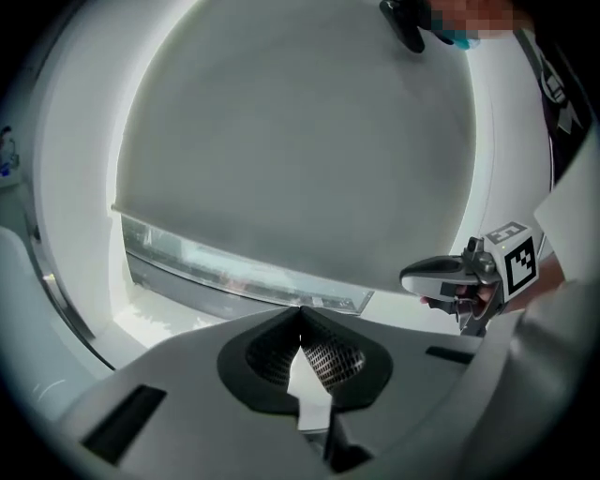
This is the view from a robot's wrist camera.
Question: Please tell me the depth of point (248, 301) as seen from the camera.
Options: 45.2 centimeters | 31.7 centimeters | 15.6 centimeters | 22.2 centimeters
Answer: 45.2 centimeters

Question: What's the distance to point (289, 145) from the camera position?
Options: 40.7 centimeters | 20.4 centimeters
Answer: 20.4 centimeters

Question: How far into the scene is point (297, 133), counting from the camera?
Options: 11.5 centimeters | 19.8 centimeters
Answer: 19.8 centimeters

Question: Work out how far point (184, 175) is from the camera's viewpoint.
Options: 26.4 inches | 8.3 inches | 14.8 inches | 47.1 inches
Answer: 8.3 inches

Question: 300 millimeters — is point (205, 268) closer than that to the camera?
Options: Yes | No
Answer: No

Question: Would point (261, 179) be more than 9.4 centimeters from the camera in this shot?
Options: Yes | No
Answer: Yes

